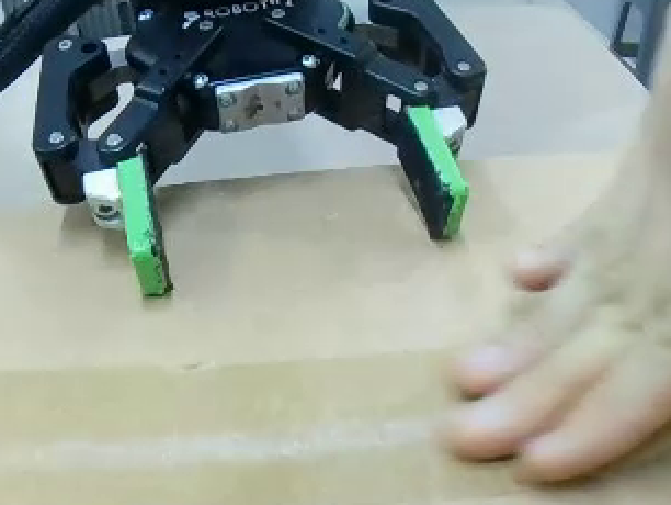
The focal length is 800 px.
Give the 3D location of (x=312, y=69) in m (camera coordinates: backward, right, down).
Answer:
(-0.267, -0.007, -0.062)

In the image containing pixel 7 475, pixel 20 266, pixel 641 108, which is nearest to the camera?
pixel 7 475

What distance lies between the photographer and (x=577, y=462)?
0.553 feet

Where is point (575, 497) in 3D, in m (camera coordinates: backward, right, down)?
(-0.167, 0.054, 0.052)

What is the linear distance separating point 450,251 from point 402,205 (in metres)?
0.031

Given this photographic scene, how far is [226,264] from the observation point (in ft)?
0.811

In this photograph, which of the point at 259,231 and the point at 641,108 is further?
the point at 641,108

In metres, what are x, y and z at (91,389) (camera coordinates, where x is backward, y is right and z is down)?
(-0.193, -0.062, 0.034)

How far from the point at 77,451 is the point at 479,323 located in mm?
115

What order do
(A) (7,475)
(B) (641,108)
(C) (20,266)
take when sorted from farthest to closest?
(B) (641,108) > (C) (20,266) > (A) (7,475)

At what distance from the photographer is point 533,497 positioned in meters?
0.165

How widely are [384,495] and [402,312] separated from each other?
63 millimetres

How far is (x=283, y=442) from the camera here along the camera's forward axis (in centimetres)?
17.5

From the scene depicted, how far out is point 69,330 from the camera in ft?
0.697

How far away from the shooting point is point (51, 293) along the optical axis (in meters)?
0.228

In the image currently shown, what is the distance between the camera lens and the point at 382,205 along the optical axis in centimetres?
28.0

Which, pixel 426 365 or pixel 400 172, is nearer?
pixel 426 365

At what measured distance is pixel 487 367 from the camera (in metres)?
0.188

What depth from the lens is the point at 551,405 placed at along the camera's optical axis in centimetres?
18.5

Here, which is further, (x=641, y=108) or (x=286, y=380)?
(x=641, y=108)

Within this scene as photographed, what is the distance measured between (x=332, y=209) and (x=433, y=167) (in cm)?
4.5

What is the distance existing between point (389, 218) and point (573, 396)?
0.107m

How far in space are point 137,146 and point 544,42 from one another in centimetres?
45.9
